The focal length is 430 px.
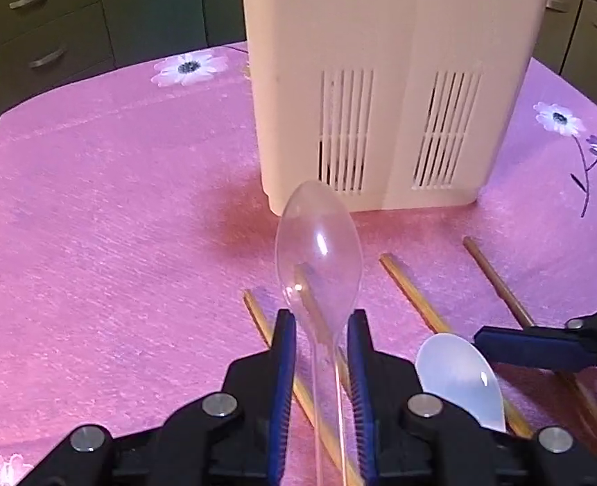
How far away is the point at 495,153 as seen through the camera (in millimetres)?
219

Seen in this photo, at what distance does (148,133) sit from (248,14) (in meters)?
0.181

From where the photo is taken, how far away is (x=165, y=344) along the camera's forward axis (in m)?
0.198

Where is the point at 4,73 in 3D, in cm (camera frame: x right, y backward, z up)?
(-95.3, -105.1, 52.1)

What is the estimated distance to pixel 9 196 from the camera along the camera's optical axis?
0.881 ft

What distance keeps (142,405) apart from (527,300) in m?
0.203

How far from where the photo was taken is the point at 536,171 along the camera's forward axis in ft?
0.906

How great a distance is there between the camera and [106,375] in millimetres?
186

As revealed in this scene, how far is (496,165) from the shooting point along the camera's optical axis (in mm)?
280

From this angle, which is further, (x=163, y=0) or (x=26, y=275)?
(x=163, y=0)

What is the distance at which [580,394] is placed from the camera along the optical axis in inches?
6.70

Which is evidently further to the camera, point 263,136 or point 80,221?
point 80,221

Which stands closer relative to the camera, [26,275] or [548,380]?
[548,380]

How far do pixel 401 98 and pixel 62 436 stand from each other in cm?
22.6

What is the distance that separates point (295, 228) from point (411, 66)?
9.2cm

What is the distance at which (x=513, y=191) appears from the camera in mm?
263

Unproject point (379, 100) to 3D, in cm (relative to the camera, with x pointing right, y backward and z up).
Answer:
(3.7, -18.8, 6.6)

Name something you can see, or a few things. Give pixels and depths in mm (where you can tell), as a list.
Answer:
- white utensil holder (387, 63): 172 mm
- pink flowered tablecloth (102, 209): 257 mm
- clear plastic spoon (321, 250)
